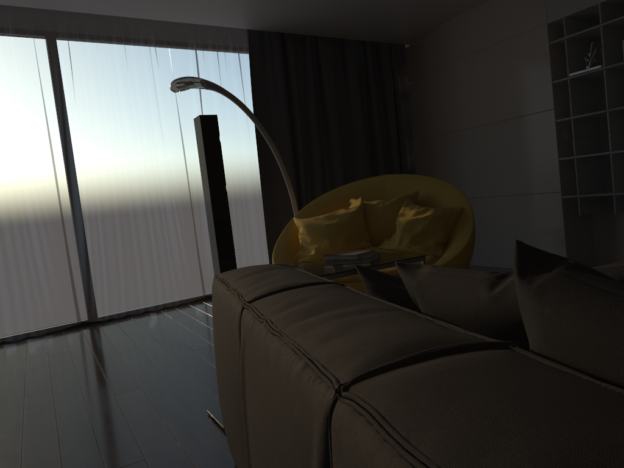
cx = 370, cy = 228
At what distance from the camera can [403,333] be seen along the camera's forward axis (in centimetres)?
79

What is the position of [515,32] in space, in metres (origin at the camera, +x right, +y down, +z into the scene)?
(1.27, -1.73, 4.72)

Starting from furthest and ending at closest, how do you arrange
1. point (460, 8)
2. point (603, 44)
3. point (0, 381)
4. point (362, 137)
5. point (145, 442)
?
point (362, 137)
point (460, 8)
point (603, 44)
point (0, 381)
point (145, 442)

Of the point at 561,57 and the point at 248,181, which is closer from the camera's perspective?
the point at 561,57

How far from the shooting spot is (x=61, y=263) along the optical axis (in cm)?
448

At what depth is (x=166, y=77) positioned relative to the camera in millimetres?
5017

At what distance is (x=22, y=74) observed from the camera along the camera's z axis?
4331 mm

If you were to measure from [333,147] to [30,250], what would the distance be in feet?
9.58

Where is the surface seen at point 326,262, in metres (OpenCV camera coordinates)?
(-0.21, 0.16, 2.53)

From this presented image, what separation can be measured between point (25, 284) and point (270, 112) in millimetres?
2603

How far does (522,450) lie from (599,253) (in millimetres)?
4706

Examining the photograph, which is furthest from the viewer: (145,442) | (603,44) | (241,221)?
(241,221)

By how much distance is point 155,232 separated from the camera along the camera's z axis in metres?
4.97

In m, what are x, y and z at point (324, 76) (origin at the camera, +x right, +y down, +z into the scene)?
(-0.49, -1.60, 5.63)

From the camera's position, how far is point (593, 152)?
4.49 m

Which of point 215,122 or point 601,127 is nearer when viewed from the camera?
point 215,122

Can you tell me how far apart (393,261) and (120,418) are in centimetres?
142

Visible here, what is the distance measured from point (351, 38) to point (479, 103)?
1560 millimetres

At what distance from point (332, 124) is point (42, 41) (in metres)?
2.66

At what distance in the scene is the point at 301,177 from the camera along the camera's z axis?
548 cm

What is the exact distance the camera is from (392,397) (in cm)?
59

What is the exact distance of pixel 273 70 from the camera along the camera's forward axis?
5.30 meters

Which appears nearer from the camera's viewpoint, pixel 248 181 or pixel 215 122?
pixel 215 122
